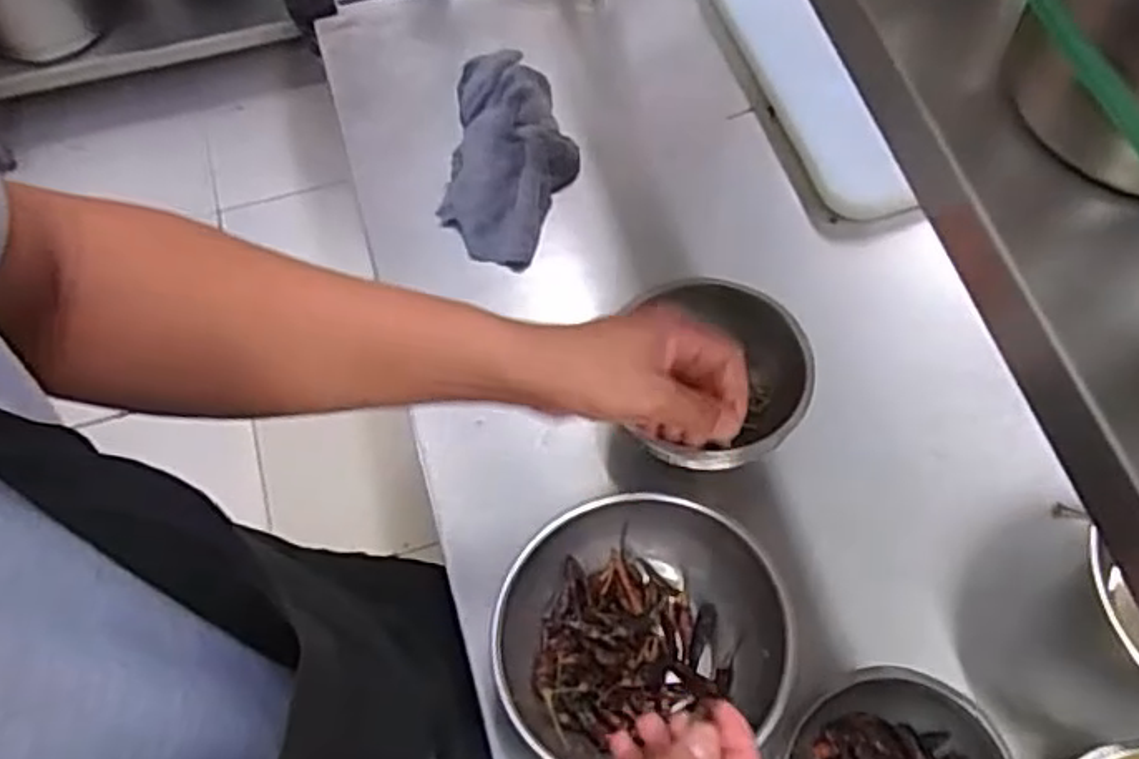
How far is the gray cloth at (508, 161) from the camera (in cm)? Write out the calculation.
Opposite edges: (519, 52), (485, 263)
Physical size ~ 19.2 cm
Size in the image = sqrt((519 - 485)**2 + (263 - 52)**2) = 214 px
Focal length ~ 920 px
Depth = focal length * physical size / size in the image = 920 * 19.2 / 214 = 82.5 cm
